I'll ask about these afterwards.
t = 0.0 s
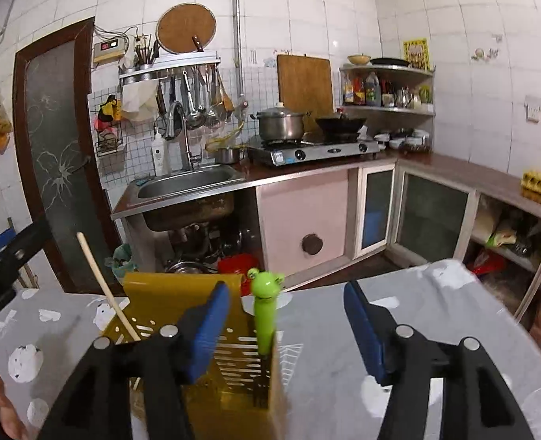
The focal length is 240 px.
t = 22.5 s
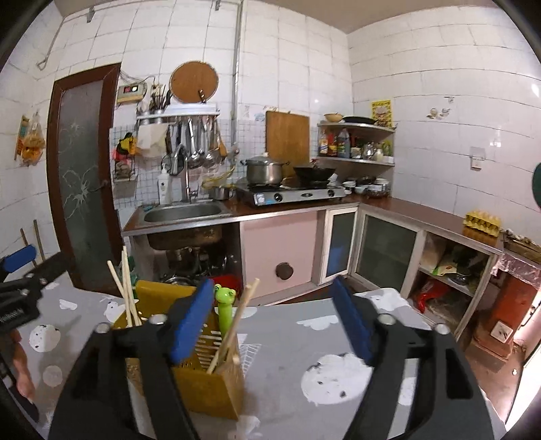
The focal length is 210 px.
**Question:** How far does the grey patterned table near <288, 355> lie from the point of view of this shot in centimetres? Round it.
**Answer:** 29 centimeters

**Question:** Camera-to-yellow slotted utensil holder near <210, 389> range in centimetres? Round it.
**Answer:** 15 centimeters

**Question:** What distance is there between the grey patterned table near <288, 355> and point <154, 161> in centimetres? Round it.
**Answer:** 145 centimeters

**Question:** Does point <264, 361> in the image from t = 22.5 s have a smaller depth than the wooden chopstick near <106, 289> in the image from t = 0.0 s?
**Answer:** no

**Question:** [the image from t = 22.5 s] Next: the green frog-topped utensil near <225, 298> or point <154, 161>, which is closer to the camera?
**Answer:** the green frog-topped utensil near <225, 298>

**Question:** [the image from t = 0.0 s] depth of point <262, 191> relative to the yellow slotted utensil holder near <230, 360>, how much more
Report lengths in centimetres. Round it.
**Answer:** 88 centimeters

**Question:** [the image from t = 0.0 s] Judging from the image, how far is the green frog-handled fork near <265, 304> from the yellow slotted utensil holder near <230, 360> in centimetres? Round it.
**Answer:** 10 centimeters

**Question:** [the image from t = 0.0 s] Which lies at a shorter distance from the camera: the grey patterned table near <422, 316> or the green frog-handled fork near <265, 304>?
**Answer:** the green frog-handled fork

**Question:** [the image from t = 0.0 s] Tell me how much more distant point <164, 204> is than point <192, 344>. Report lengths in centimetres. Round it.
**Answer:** 79 centimeters

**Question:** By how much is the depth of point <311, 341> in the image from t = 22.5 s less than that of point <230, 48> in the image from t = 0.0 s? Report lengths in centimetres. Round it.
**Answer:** 91 centimeters

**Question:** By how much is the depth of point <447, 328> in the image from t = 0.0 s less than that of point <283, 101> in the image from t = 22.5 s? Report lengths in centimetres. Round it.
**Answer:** 133 centimeters

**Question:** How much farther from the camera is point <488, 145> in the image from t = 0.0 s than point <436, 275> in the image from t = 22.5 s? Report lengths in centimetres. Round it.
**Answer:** 14 centimeters

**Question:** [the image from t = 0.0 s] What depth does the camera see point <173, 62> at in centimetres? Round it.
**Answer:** 108 centimeters

